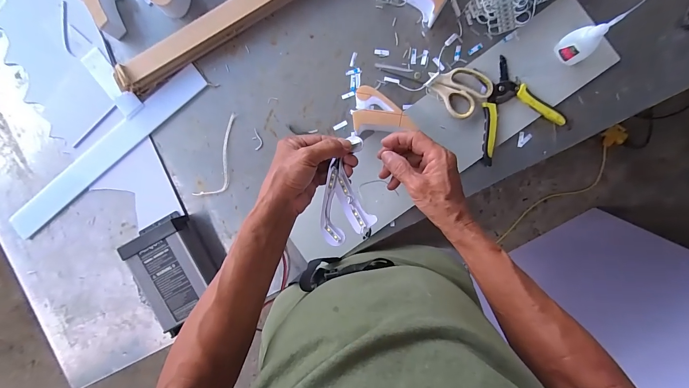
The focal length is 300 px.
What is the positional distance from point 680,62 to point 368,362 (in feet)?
2.148

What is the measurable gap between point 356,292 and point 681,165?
1.502 metres

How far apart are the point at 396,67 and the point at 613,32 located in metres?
0.351

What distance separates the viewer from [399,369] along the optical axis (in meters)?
0.263

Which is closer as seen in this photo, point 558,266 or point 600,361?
point 600,361

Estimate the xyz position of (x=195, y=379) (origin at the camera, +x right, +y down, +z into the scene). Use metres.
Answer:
(-0.151, 0.188, 0.308)

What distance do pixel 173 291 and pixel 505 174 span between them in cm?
58.6

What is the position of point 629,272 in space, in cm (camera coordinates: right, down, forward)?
(116.8, 32.2, 124.5)

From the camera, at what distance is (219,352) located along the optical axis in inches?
12.83

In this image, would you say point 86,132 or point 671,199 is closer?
point 86,132

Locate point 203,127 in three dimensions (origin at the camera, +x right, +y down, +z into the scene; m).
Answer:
(-0.253, -0.120, 0.545)

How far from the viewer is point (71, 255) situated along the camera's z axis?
56.5 cm

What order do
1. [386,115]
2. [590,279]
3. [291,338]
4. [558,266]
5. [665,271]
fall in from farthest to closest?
[558,266] → [590,279] → [665,271] → [386,115] → [291,338]

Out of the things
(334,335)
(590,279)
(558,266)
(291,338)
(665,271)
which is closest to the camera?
(334,335)

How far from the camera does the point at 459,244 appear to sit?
36.5 cm

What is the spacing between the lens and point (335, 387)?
264mm

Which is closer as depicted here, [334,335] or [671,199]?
[334,335]

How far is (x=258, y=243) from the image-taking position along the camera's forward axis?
0.346 m

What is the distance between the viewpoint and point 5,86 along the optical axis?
0.569 metres

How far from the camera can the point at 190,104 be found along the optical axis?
1.788 feet

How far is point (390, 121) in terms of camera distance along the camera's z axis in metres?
0.476

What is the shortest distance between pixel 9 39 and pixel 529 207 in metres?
1.560

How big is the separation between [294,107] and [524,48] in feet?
1.288
